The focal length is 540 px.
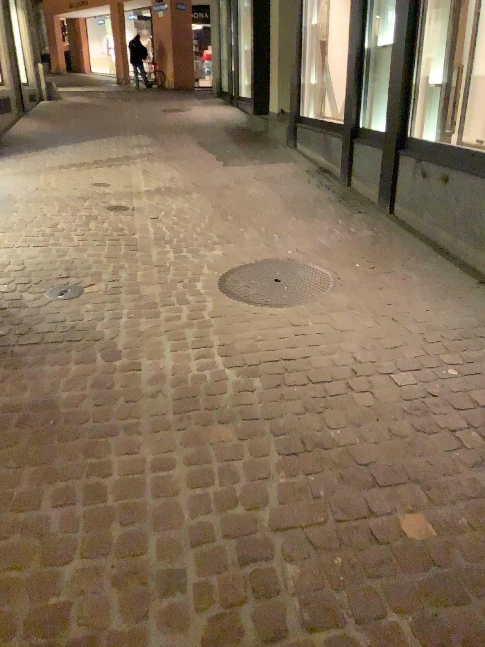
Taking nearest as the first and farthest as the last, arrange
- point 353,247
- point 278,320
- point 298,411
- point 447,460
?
point 447,460 → point 298,411 → point 278,320 → point 353,247

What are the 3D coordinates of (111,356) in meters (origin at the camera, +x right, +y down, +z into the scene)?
(-0.61, 0.19, 2.51)

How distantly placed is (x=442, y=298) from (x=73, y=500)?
2214mm

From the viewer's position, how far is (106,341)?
2635 millimetres

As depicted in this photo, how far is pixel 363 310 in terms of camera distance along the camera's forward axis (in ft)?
9.44

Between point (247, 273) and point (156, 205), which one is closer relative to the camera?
point (247, 273)

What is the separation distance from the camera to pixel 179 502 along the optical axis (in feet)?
5.60

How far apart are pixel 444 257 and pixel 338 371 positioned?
162 cm

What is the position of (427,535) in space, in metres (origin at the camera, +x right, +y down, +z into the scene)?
(0.54, 0.64, 1.56)

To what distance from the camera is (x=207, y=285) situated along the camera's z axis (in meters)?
3.24

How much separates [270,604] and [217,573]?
0.17 meters

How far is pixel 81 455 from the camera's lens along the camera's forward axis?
1.90m

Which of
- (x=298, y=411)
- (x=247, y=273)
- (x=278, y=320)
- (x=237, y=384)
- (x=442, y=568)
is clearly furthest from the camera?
(x=247, y=273)

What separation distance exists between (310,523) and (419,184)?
3039 mm

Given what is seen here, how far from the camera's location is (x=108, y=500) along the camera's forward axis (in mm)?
1710

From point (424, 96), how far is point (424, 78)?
4.9 inches

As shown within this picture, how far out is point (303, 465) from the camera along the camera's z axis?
6.02 ft

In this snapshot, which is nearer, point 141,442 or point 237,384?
point 141,442

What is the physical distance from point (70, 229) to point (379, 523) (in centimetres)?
331

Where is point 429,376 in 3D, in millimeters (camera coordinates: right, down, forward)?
(805, 258, 2297)

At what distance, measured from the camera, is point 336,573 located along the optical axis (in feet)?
4.78

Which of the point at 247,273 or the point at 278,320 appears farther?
the point at 247,273

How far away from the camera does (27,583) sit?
145cm
